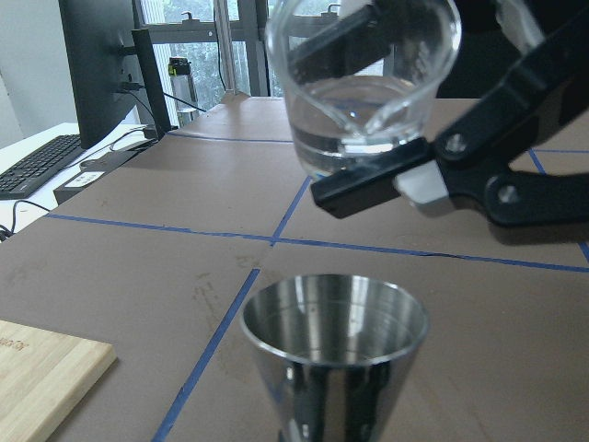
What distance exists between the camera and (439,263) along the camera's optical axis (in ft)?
1.734

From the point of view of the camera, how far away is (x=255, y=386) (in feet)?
1.262

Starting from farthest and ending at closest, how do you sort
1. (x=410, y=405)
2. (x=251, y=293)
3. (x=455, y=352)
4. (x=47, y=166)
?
(x=47, y=166) > (x=251, y=293) > (x=455, y=352) > (x=410, y=405)

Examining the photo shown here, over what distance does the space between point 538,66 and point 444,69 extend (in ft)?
0.077

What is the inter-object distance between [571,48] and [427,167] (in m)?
0.045

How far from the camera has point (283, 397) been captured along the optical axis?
19.3 cm

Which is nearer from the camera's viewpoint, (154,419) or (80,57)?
(154,419)

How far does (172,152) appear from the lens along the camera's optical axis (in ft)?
3.078

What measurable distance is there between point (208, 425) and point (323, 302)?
0.635ft

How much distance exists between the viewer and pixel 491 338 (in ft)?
1.373

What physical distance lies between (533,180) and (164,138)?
101.0 cm

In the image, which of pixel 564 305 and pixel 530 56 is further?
pixel 564 305

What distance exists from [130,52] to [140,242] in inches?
26.11

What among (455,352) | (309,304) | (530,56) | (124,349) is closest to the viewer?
(530,56)

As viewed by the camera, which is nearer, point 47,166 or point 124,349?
point 124,349

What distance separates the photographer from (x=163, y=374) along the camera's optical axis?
403 millimetres

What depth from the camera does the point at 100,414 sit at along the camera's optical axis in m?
0.367

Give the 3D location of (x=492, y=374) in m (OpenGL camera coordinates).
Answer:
(0.176, -0.134, -0.380)

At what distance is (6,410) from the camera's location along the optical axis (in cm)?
35.5

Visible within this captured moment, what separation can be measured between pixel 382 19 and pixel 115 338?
1.397 feet

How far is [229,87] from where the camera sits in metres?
1.329

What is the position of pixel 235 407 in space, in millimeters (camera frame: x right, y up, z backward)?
(-51, -157, -366)

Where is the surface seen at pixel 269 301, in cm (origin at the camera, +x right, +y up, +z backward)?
(-1.3, -4.0, -22.1)
